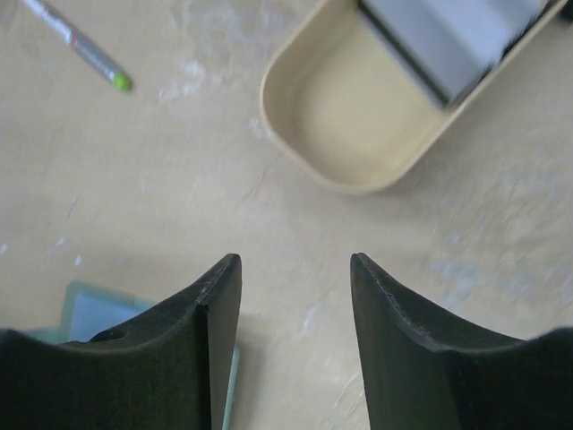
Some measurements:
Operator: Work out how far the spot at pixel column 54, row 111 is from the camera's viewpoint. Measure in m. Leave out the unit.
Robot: 0.311
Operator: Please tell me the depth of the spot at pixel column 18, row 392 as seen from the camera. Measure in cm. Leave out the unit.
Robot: 3.7
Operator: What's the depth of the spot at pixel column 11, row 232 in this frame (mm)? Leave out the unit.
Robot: 322
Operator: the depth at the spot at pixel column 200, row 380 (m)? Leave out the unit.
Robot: 0.086
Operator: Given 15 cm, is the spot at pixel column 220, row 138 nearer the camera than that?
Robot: nope
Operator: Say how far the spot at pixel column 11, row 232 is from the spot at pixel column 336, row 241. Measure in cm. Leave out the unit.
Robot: 26.5
